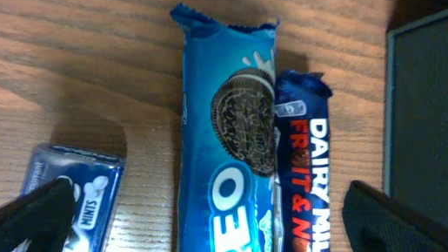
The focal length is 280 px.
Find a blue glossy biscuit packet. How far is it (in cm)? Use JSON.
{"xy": [228, 154], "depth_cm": 11.3}
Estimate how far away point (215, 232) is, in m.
0.113
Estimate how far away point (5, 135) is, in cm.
13.7
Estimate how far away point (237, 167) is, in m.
0.113
